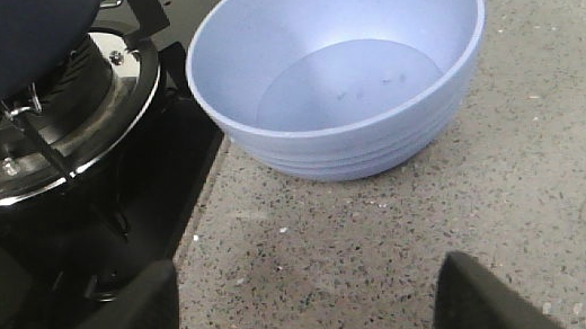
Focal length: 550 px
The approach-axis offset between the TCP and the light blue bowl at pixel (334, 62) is 24.4 cm.
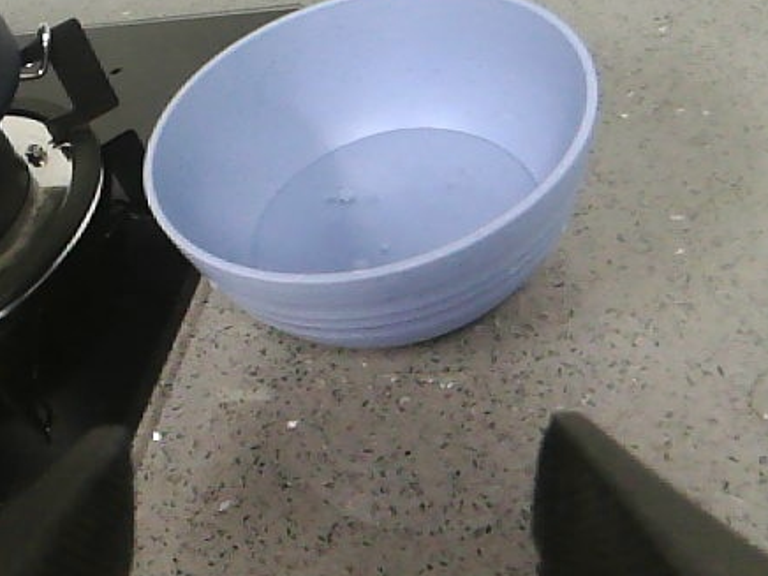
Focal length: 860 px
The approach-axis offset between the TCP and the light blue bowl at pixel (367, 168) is 24.3 cm.
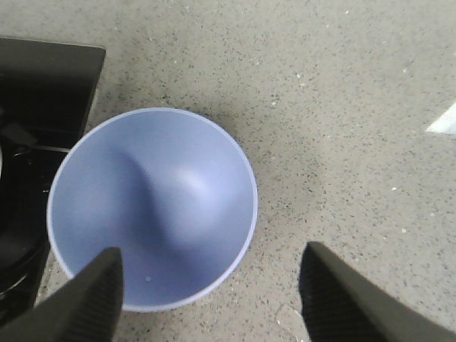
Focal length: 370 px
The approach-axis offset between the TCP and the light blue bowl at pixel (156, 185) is 21.1 cm.
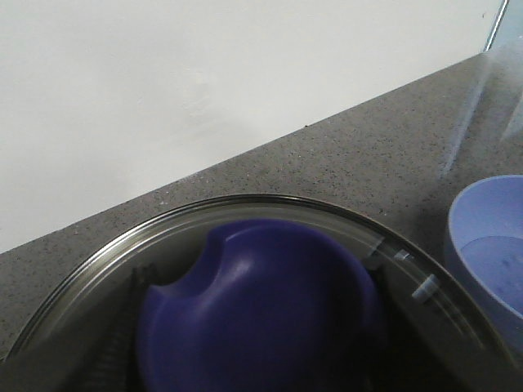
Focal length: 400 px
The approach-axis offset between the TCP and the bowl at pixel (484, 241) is 20.4 cm.
